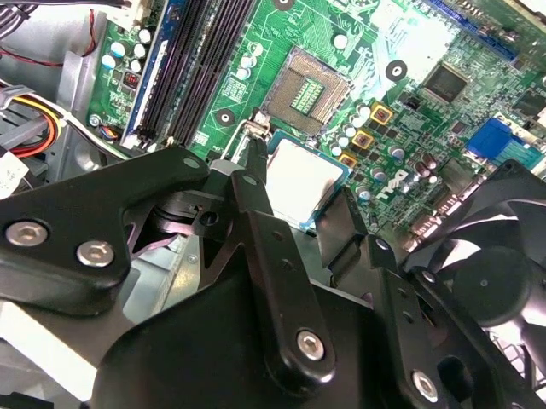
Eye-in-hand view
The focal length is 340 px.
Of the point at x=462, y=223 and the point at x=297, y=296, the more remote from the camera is the point at x=462, y=223.
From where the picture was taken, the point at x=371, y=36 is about 185 millimetres away.
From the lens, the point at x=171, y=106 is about 209 millimetres away.
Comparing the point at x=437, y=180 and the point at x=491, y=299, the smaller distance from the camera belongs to the point at x=491, y=299.
